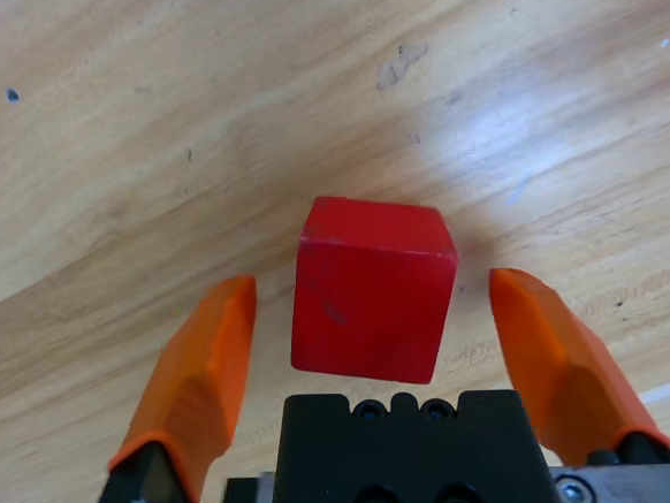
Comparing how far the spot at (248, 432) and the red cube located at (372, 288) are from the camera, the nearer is the red cube located at (372, 288).
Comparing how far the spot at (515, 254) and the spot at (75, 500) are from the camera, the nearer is the spot at (515, 254).
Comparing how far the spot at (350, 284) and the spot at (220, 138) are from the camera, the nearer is the spot at (350, 284).
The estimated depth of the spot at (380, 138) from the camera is 14.1cm.
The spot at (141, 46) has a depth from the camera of 13.7cm.
